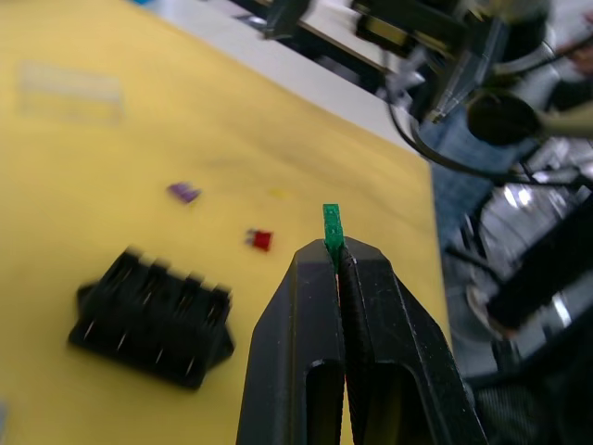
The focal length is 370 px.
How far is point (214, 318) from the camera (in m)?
0.179
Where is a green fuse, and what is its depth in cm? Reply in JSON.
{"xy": [332, 227], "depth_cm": 9.9}
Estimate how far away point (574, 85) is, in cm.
29.1
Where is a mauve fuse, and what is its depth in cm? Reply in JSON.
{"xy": [183, 193], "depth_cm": 27.0}
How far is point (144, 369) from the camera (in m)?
0.162
